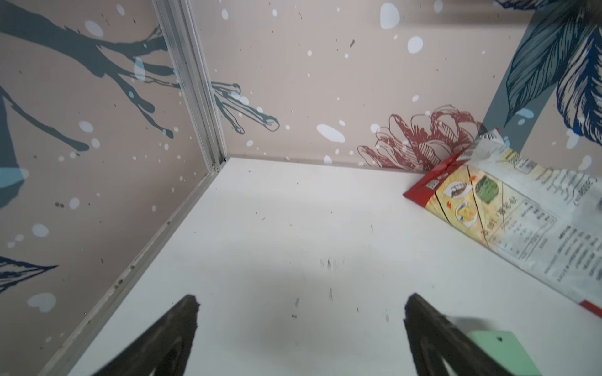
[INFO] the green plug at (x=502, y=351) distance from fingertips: 22 centimetres
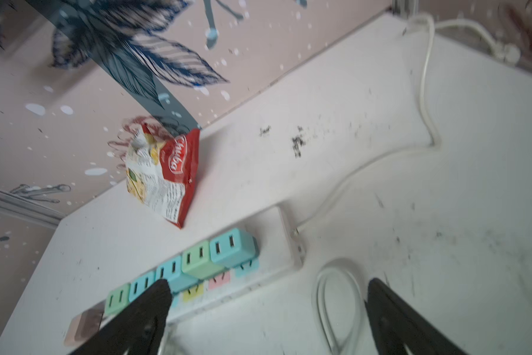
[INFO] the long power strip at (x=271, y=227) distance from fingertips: 16 centimetres
